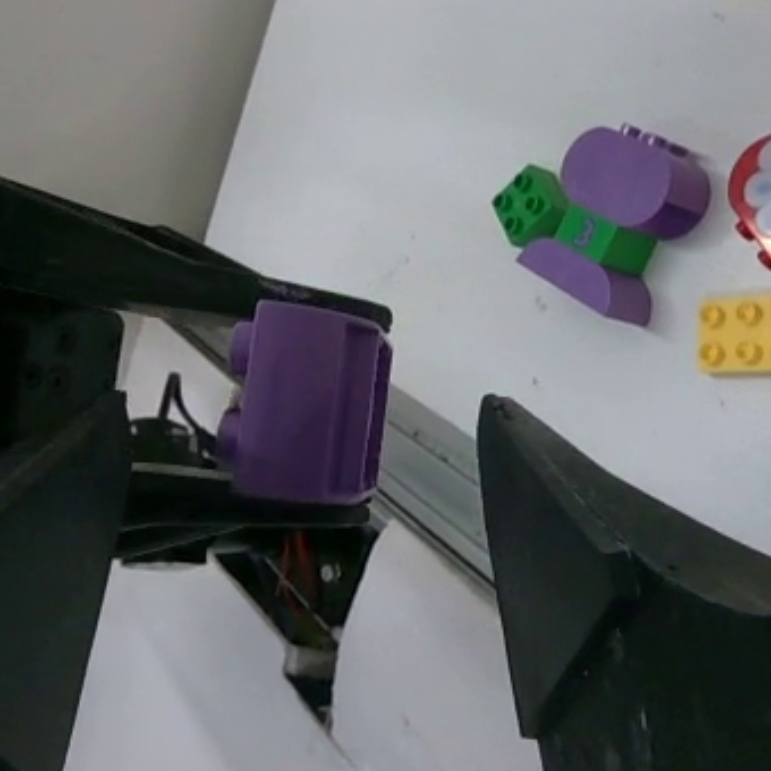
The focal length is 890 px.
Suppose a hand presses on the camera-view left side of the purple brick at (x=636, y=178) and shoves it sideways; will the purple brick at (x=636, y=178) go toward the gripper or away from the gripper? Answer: away from the gripper
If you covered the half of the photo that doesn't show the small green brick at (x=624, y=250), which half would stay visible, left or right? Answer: right
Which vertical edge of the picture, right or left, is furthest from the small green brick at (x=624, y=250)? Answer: left
